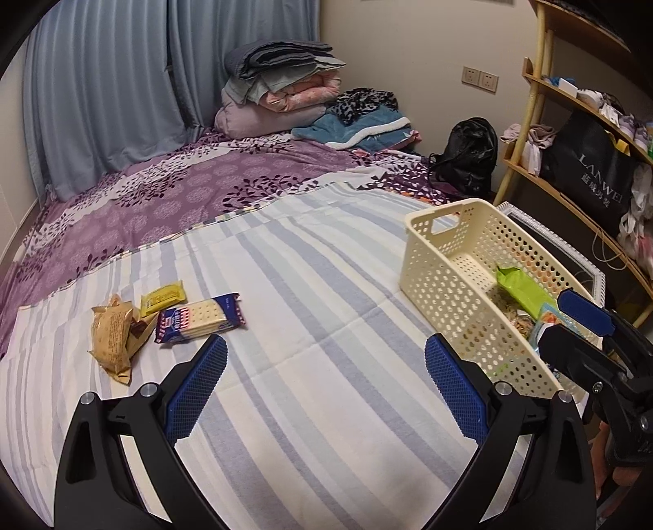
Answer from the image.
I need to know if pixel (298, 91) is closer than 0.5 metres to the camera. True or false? False
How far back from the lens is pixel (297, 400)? ~0.232 metres
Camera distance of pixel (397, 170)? ~0.929 metres
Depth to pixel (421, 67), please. ~0.878 metres
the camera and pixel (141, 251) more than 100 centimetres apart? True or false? False
